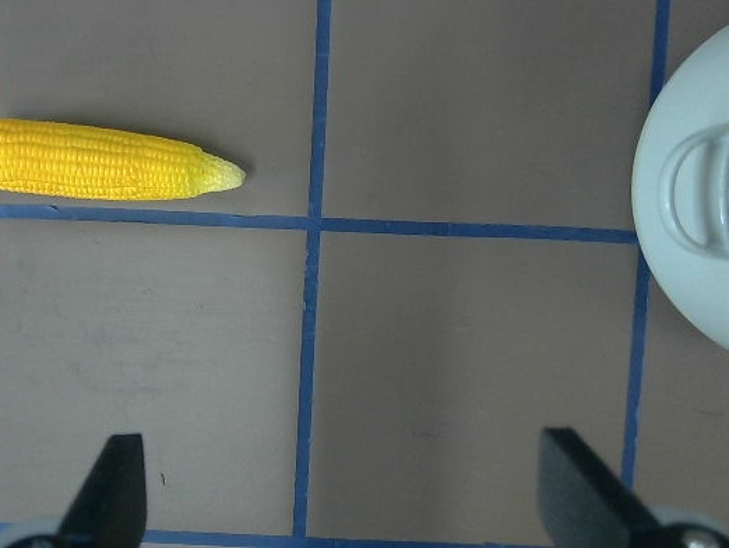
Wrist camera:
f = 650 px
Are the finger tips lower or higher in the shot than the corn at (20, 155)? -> lower
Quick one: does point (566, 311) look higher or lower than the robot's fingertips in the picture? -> higher
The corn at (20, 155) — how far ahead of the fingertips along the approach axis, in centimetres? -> 27.0 cm
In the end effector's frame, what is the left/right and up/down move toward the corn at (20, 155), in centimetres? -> left 18.6 cm, then up 6.8 cm
